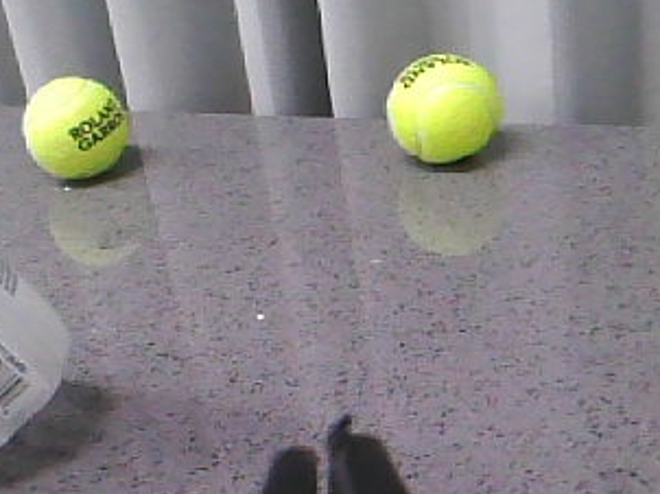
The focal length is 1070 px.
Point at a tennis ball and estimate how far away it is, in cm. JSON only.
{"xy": [77, 121], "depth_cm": 69.2}
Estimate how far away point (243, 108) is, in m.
0.851
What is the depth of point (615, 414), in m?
0.427
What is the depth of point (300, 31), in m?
0.791
